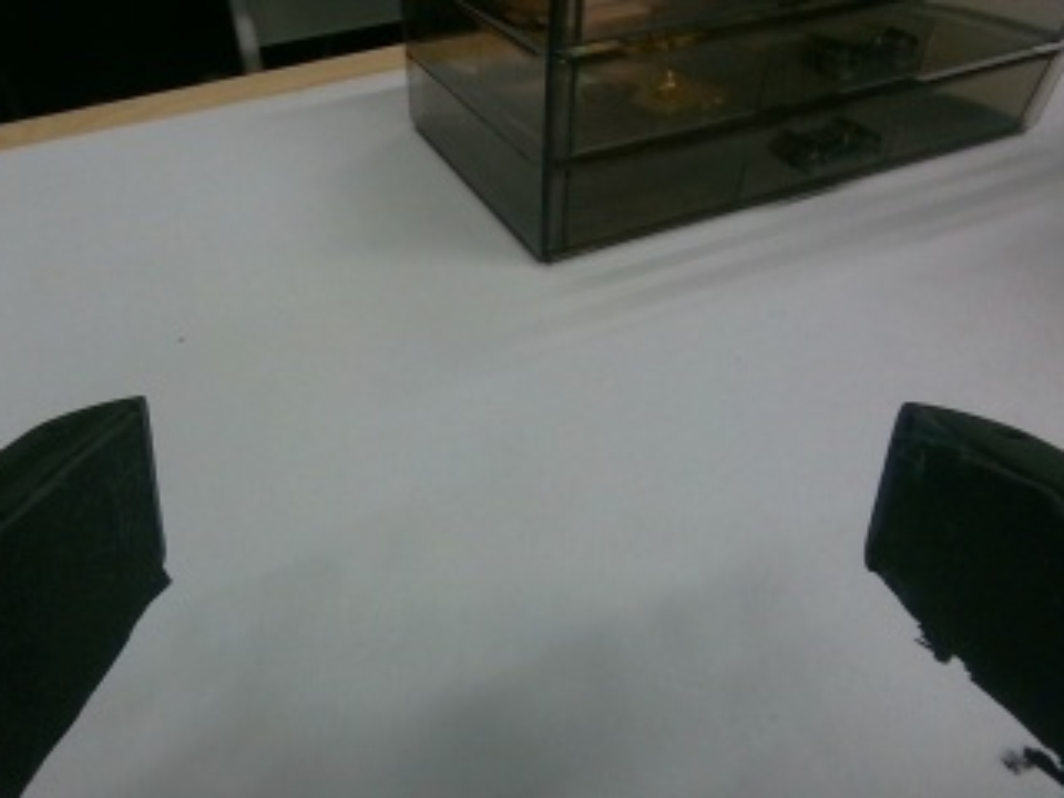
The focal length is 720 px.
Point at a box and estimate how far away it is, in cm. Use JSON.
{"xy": [743, 114], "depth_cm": 24.2}
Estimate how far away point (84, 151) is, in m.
0.34
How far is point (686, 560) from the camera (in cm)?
16.4
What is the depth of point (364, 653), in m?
0.15
